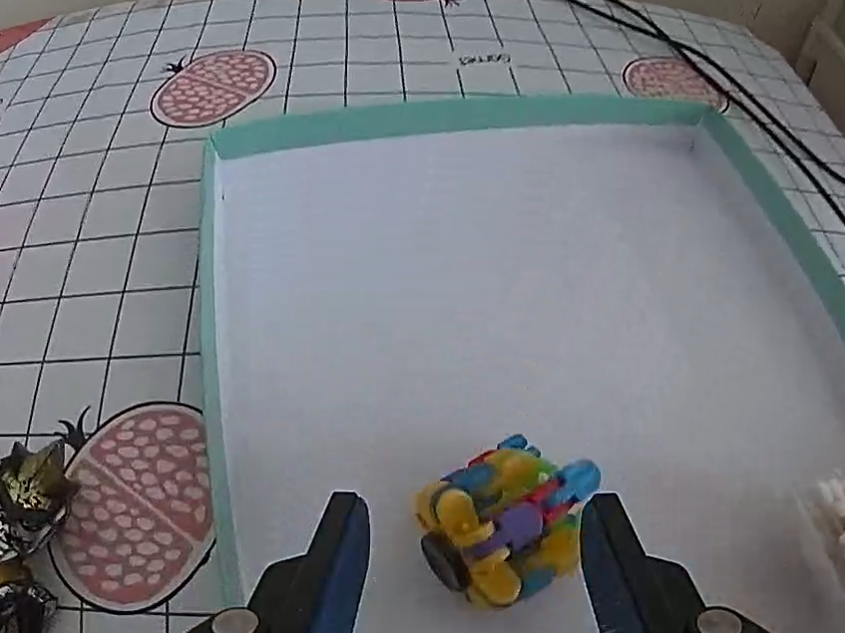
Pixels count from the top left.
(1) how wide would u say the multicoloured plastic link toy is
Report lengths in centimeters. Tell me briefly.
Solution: Probably around 4.8 centimetres.
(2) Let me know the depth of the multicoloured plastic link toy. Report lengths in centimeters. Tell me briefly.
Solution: About 13.8 centimetres.
